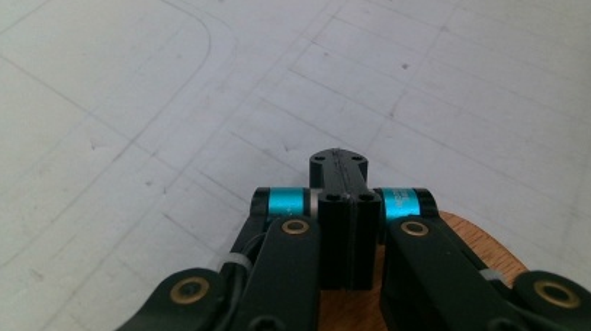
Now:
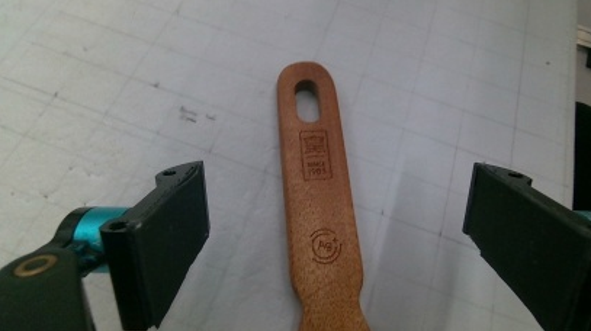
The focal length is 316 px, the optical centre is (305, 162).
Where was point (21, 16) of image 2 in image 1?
[221, 100]
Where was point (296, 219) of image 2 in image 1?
out of view
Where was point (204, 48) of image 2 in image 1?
[426, 169]
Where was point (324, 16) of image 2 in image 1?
[580, 146]
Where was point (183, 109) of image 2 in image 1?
hidden
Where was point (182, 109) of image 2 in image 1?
hidden
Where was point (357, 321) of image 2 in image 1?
out of view
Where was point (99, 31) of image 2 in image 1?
[302, 127]
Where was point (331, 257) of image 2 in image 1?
out of view
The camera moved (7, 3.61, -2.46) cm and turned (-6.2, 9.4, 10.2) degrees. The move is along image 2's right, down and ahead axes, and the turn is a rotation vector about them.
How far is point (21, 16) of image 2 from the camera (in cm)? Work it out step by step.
Match in image 1: (221, 100)
Lens distortion: small
Corrected for the turn = (221, 100) rotated by (6.2, -9.4, -10.2) degrees = (145, 81)
Parallax in x = 145 − 21 = 124 px
Pixels from centre = 145 − 305 = -160 px
Depth = (focal length × move right − pixels from centre × move ahead) / parallax = (316 × 7 − (-160) × (-2.46)) / 124 = (2212 − 393.6) / 124 = 1818.4 / 124 = 14.7 cm
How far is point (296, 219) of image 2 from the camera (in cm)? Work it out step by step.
Match in image 1: out of view, so can't triangulate
Depth ≈ 11.1 cm
